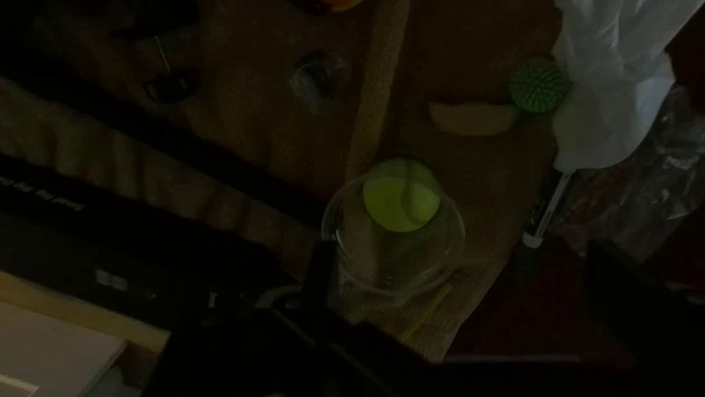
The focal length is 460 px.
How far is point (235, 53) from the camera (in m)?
0.368
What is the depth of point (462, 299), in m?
0.452
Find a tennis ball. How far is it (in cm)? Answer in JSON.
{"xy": [400, 195], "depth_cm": 34.3}
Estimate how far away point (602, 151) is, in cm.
32.8
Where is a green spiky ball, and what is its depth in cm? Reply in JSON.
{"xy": [540, 83], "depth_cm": 31.8}
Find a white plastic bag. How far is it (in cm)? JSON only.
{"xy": [626, 4], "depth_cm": 27.5}
